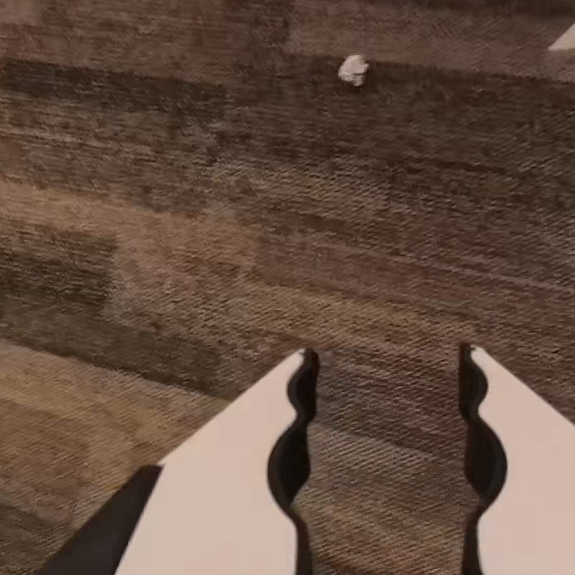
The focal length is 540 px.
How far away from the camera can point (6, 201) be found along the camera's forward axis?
1.03 meters

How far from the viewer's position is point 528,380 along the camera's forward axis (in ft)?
2.09

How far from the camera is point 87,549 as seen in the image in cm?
7.8

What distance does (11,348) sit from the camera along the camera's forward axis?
38.28 inches

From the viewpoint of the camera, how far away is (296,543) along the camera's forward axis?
7.3 cm

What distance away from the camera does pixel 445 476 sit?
65.1 cm

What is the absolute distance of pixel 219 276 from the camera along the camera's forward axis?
84.6 cm

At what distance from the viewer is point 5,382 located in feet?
3.17
